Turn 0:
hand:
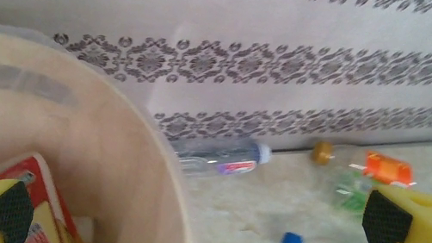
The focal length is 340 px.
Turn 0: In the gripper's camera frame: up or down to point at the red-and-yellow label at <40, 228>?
down

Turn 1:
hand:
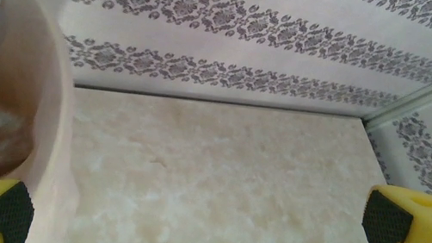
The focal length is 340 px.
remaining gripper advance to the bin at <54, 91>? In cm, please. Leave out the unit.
9.6

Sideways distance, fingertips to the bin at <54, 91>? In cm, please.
left by 7.9

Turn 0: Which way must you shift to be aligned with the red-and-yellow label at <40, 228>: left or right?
left

